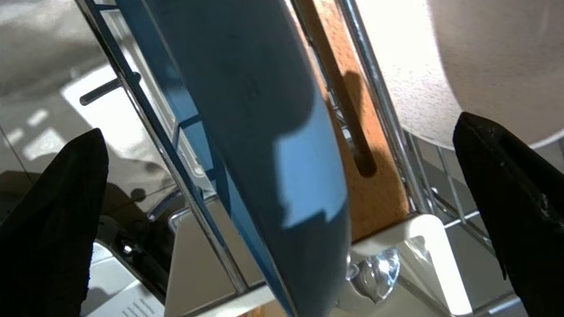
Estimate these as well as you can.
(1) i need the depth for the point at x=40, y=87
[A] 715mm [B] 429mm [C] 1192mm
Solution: [A] 715mm
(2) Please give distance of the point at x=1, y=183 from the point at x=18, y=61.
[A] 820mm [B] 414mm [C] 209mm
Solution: [C] 209mm
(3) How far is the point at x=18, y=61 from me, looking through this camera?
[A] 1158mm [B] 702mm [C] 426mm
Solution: [B] 702mm
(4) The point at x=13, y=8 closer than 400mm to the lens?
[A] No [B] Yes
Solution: [A] No
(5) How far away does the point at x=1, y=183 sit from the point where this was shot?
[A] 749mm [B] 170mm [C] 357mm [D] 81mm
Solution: [A] 749mm
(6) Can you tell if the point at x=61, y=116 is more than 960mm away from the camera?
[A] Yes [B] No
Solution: [B] No
